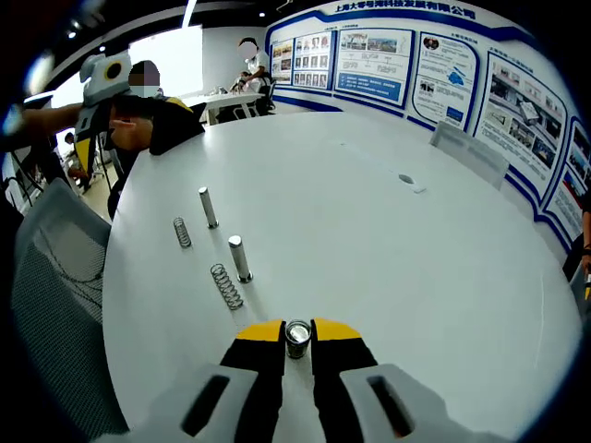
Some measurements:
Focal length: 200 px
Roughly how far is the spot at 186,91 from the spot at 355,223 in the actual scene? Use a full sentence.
The estimated distance from the spot at 355,223 to the spot at 186,91 is 459.5 cm.
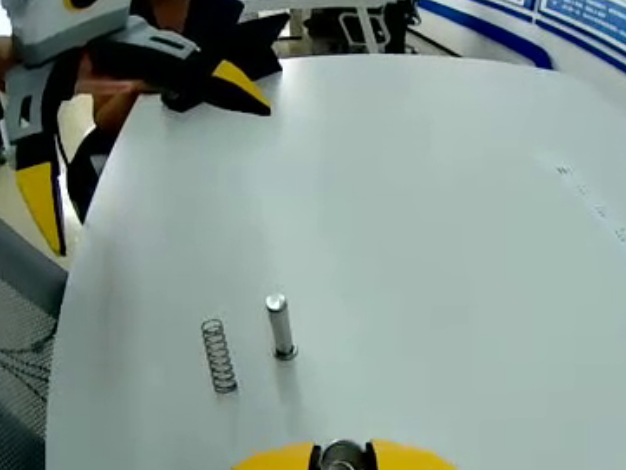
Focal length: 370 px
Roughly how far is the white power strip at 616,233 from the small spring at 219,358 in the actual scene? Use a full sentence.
The estimated distance from the small spring at 219,358 to the white power strip at 616,233 is 44.1 cm.
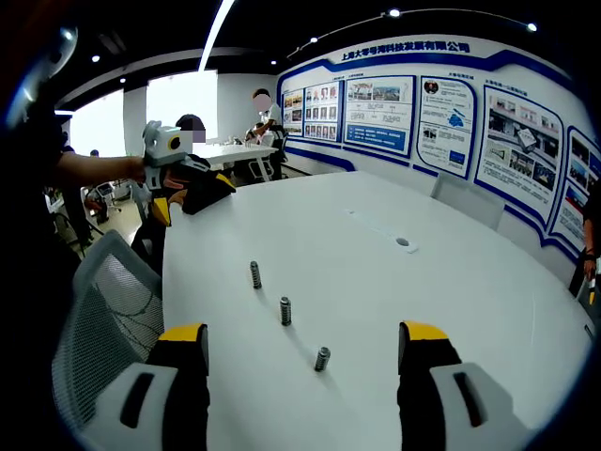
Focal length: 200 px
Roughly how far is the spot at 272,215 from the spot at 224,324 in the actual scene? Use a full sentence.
The estimated distance from the spot at 224,324 to the spot at 272,215 is 40.4 cm.
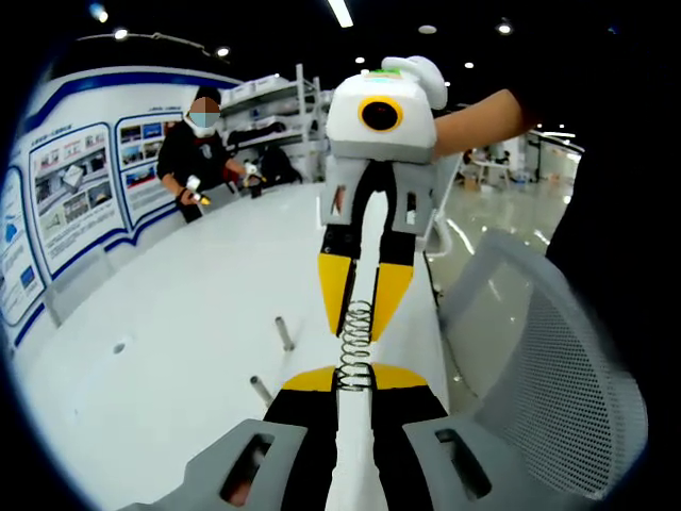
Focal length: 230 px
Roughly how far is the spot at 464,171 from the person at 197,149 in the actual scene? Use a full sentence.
The estimated distance from the person at 197,149 to the spot at 464,171 is 488.3 cm.
